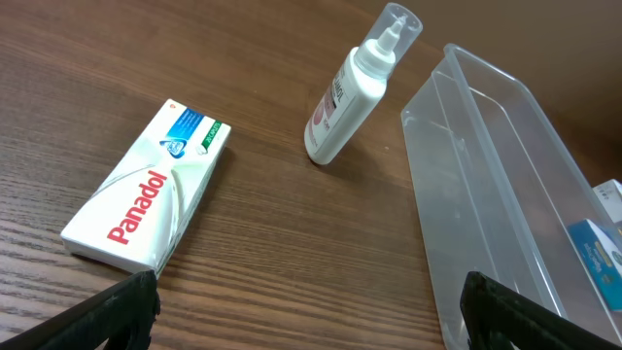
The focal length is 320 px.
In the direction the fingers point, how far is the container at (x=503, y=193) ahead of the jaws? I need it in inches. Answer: 5 in.
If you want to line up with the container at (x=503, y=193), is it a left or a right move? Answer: Hmm, right.
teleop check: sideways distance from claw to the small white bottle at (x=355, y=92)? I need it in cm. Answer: Should be 3 cm right.
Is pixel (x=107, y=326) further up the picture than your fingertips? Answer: No.
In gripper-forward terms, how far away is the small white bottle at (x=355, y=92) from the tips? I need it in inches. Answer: About 7 in, forward only.
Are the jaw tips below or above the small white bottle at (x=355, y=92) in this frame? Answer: In the frame, the jaw tips are below the small white bottle at (x=355, y=92).
